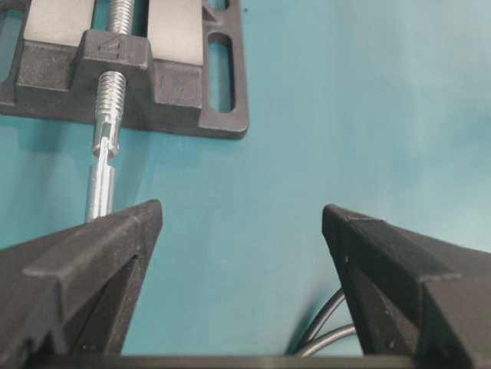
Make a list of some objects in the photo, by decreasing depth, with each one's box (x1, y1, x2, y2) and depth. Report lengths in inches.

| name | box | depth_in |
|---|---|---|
| black cable | [295, 288, 345, 354] | 10.2 |
| grey metal vise | [0, 0, 249, 138] | 9.9 |
| black cable | [295, 324, 356, 357] | 9.6 |

